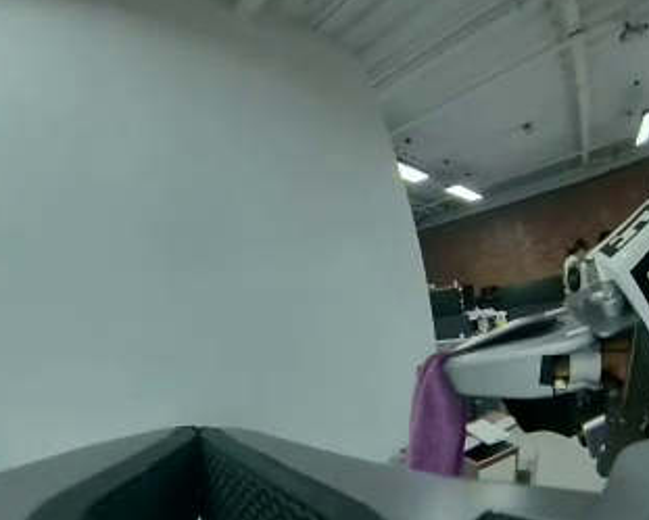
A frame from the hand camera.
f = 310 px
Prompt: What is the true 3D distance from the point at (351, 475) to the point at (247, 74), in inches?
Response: 51.7

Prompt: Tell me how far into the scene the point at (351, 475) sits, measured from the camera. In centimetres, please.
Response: 7.9

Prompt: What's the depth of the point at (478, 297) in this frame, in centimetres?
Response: 568.2

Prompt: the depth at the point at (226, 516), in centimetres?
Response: 7.9

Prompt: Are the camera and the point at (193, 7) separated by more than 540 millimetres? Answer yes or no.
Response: Yes

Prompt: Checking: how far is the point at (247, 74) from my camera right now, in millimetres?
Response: 1103

